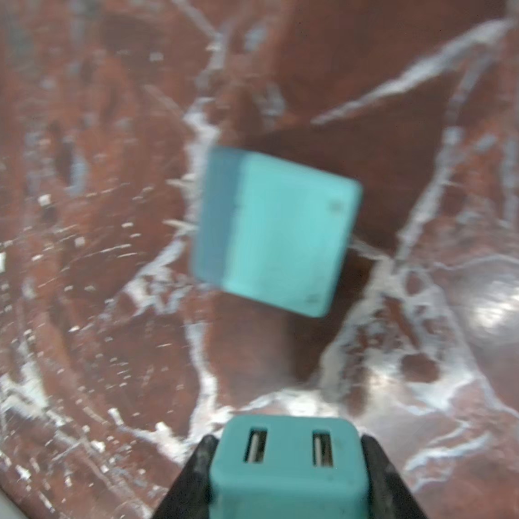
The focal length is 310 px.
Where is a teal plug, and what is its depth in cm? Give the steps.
Pixel: (287, 466)
Edge pixels: (210, 480), (368, 480)
Size in the image = 368 - 210 = 158 px
Real size ≈ 3.7 cm
Depth = focal length × real size / size in the image = 310 × 3.7 / 158 = 7.3 cm
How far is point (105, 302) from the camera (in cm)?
15.1
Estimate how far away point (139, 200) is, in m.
0.131
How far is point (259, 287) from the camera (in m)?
0.096
